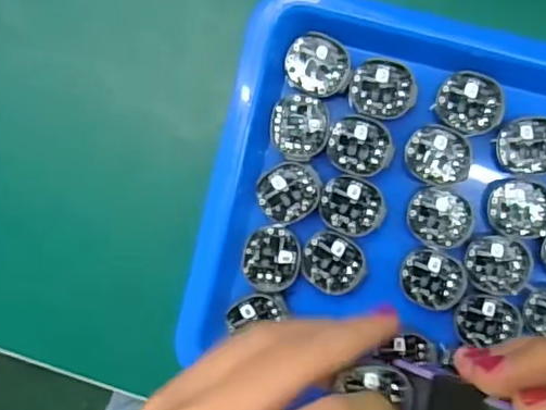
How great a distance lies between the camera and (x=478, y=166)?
0.881 feet

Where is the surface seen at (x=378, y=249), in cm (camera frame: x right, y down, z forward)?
(4.6, 2.0, 27.7)

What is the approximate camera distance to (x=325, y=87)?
0.894 ft

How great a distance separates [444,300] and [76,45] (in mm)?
202

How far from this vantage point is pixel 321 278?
279 mm

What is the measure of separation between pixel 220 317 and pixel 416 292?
8.6cm

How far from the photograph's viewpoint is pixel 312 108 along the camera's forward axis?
0.898ft

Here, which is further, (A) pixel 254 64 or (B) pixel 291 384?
(A) pixel 254 64

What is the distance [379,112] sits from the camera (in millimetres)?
272

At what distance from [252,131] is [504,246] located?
120mm

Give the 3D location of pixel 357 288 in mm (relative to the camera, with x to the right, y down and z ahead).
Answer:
(37, 37, 279)

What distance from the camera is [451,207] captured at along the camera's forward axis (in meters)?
0.272

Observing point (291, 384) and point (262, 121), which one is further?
point (262, 121)

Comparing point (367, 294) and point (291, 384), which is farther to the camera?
point (367, 294)

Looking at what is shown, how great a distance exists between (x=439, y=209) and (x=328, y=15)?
0.095 metres

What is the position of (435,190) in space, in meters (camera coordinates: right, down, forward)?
(0.071, -0.006, 0.272)

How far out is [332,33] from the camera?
0.876 feet

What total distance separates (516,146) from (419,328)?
0.295 ft

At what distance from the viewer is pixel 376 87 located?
0.272 meters

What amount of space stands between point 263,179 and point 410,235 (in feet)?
0.226

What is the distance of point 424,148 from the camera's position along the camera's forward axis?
10.67 inches
